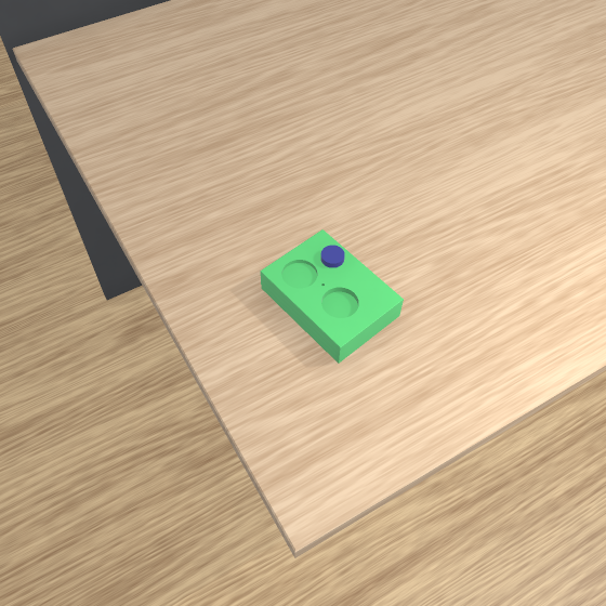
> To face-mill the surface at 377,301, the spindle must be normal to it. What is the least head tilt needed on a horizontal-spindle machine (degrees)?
90
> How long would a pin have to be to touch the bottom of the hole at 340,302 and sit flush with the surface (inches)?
0.4
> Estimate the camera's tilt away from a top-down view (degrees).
35
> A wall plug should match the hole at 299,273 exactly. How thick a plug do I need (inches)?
1.9
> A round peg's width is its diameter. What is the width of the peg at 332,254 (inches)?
1.3
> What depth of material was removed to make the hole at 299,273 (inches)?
0.3
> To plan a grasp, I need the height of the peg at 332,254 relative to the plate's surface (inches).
0.4
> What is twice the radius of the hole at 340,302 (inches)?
2.0
